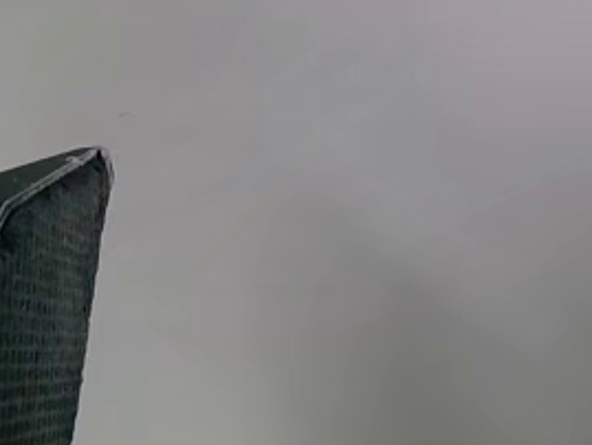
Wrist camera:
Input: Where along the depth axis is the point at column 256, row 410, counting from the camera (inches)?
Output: 7.2 in.
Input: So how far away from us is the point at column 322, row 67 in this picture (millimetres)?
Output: 233 mm.
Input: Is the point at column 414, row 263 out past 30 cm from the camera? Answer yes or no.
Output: No.
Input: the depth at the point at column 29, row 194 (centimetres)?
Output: 7.9 cm.
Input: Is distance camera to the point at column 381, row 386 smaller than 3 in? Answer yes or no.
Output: No.
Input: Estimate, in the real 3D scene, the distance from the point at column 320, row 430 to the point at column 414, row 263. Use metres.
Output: 0.043 m.
